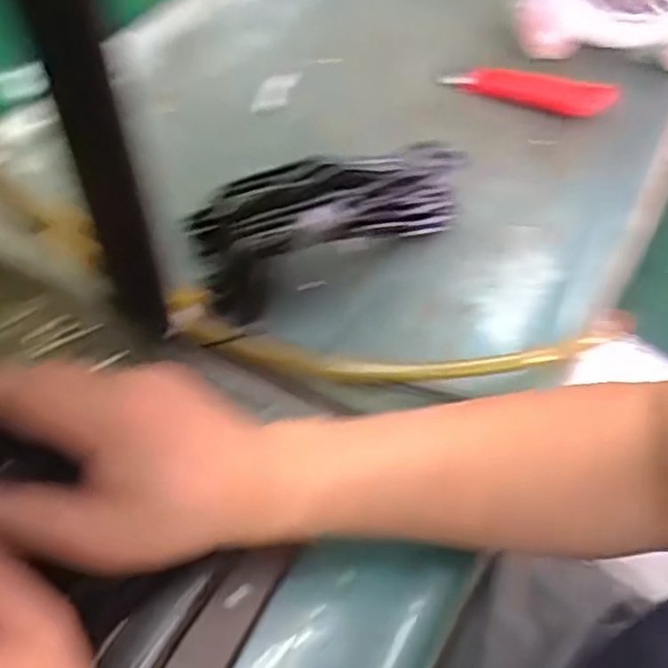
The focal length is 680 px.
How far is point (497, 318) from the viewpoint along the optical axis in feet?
1.68

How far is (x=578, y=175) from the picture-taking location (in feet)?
2.15

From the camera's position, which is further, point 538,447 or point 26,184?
point 26,184

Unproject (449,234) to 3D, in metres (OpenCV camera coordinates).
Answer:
(0.095, -0.082, 0.560)

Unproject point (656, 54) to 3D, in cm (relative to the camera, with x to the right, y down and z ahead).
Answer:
(32.3, -28.0, 68.6)

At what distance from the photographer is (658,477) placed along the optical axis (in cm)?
35.2

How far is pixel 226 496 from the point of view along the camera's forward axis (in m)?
0.32

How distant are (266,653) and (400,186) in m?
0.34

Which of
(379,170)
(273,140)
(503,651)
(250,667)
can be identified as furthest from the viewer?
(273,140)

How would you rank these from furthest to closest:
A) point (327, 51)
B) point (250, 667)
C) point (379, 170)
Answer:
point (327, 51)
point (379, 170)
point (250, 667)

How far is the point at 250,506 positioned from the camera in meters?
0.33

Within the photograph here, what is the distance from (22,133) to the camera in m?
0.45

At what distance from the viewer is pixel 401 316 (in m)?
0.51

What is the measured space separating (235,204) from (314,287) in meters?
0.09

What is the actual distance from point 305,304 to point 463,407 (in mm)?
181

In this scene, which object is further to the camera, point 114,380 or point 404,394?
point 404,394

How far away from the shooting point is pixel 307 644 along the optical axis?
378mm

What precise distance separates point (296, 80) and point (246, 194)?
0.640ft

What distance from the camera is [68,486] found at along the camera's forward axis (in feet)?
1.01

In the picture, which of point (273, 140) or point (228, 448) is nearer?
point (228, 448)

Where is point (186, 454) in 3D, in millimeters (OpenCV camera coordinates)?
(-70, 57, 324)

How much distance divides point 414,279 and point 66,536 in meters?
0.32

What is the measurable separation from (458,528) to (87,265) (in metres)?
0.32
